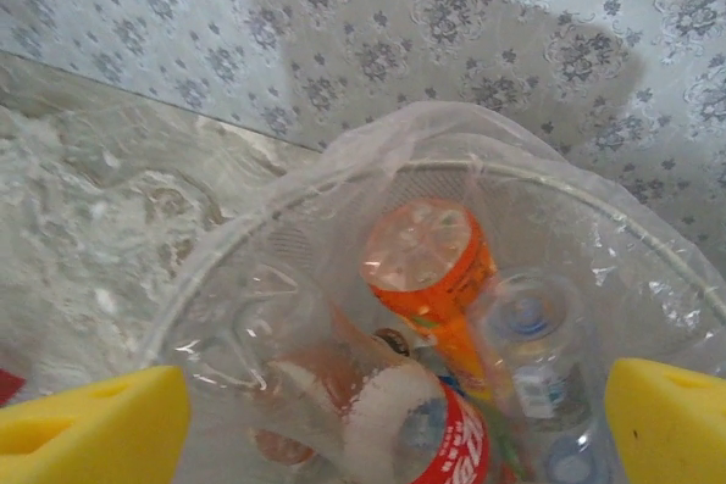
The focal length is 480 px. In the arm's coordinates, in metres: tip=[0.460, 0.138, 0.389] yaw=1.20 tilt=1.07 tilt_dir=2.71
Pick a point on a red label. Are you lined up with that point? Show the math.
Red label: pixel (456, 472)
Spot straight below the gripper: (362, 480)
Offset right in the picture: about 0.045 m
Offset up in the picture: about 0.003 m
Picture right, in the arm's axes = (cos(yaw), sin(yaw)) = (cos(1.20), sin(1.20)) = (0.362, 0.932)
Picture up, in the arm's axes = (-sin(yaw), cos(yaw)) = (-0.932, 0.362)
Move = offset right * picture right + offset up * picture up = 0.045 * (0.362, 0.932) + 0.003 * (-0.932, 0.362) = (0.013, 0.043) m
Goal = tip + move = (0.460, 0.138) + (0.013, 0.043) = (0.473, 0.181) m
Length of the move = sqrt(0.013^2 + 0.043^2) = 0.045 m
Lined up (within 0.02 m)? 0.045 >= 0.02, so no
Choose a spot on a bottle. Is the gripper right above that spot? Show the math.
Bottle: pixel (527, 321)
Spot straight below the gripper: (362, 480)
Offset right in the picture: about 0.065 m
Offset up in the picture: about 0.050 m
Picture right, in the arm's axes = (cos(yaw), sin(yaw)) = (cos(1.20), sin(1.20)) = (0.362, 0.932)
Picture up, in the arm's axes = (-sin(yaw), cos(yaw)) = (-0.932, 0.362)
Move = offset right * picture right + offset up * picture up = 0.065 * (0.362, 0.932) + 0.050 * (-0.932, 0.362) = (-0.023, 0.079) m
Goal = tip + move = (0.460, 0.138) + (-0.023, 0.079) = (0.437, 0.217) m
Length of the move = sqrt((-0.023)^2 + 0.079^2) = 0.082 m
Lined up (within 0.02 m)? 0.082 >= 0.02, so no
